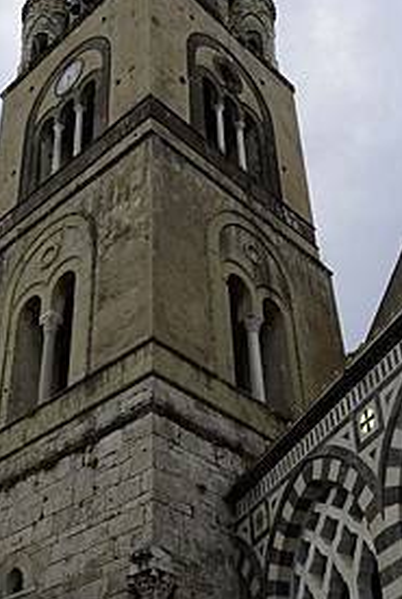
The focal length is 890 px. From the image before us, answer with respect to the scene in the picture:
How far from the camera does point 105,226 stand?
54.7ft

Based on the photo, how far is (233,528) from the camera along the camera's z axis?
42.0 feet

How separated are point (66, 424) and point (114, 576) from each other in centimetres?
325

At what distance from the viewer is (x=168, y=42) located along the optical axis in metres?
20.2

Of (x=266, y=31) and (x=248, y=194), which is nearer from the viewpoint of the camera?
(x=248, y=194)

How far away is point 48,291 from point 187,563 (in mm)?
7099

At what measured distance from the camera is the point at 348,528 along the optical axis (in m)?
10.8

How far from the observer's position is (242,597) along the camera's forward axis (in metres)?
12.3

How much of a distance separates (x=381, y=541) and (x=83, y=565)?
4.47m

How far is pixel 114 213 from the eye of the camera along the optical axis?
54.7ft

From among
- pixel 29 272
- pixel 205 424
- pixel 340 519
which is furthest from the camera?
pixel 29 272

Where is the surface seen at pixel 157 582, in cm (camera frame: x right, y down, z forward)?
(-54, 362, 1107)

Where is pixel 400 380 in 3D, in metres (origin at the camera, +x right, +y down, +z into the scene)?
(2.26, 0.94, 10.29)

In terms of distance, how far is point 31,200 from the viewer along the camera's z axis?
64.0ft

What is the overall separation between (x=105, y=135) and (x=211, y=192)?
2.54 metres

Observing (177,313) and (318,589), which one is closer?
(318,589)

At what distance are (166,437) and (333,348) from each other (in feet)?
23.6

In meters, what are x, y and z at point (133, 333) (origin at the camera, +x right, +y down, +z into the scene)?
(-1.08, 0.54, 14.23)

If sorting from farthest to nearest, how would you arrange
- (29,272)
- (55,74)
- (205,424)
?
(55,74) → (29,272) → (205,424)

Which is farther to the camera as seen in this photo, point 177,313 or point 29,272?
point 29,272

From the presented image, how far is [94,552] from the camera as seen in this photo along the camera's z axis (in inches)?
478

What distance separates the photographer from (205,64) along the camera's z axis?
21328 millimetres

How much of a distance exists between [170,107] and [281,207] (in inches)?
142
